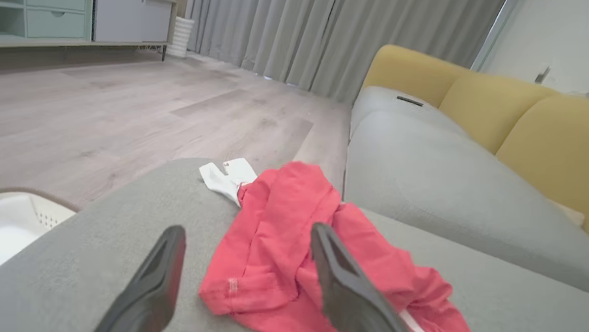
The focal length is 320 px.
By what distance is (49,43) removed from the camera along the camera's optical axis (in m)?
1.628

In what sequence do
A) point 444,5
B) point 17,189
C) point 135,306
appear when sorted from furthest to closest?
1. point 444,5
2. point 17,189
3. point 135,306

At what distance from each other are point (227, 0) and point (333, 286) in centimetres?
412.6

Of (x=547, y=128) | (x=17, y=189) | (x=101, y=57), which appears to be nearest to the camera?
(x=17, y=189)

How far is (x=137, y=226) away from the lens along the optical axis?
0.290 meters

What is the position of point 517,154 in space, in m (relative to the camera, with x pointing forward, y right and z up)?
(1.464, 0.922, 0.043)

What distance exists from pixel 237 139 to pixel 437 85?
6.115 feet

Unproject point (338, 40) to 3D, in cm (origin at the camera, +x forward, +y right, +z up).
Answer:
(366.0, 44.9, 131.5)

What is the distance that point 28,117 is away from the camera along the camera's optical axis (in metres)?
1.145

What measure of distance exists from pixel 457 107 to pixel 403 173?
5.829 ft

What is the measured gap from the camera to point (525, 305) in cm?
36.7

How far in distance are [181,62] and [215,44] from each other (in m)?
0.918

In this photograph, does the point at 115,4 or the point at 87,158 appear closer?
the point at 87,158

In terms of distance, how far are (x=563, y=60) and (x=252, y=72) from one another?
2751mm

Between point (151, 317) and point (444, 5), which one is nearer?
point (151, 317)

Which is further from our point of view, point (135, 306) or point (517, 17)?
point (517, 17)

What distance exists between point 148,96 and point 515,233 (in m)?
1.826

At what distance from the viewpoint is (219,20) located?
12.339 feet

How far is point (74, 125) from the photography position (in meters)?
1.214

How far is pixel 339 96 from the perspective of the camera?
12.570ft

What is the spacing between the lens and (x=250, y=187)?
0.344 meters

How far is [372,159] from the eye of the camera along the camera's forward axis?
40.48 inches

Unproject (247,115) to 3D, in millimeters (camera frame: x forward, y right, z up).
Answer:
(2135, -313, 328)
